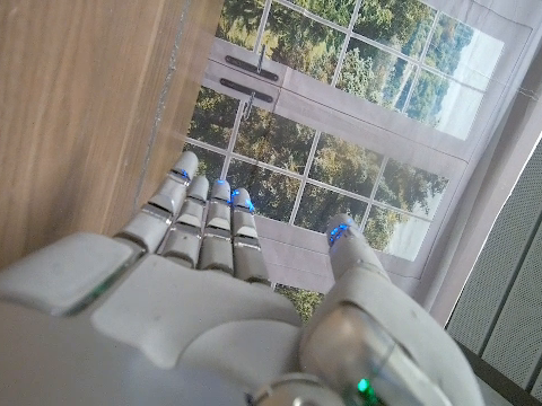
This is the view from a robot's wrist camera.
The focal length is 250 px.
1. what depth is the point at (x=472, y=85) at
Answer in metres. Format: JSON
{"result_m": 0.679}
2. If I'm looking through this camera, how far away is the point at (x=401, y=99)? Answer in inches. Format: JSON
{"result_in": 25.8}
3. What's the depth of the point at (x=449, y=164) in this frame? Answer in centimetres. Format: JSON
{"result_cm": 70.7}
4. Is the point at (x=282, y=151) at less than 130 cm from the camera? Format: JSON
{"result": true}
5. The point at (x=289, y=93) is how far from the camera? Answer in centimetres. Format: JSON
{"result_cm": 60.6}
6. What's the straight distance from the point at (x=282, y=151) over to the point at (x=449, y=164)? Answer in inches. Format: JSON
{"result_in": 18.2}
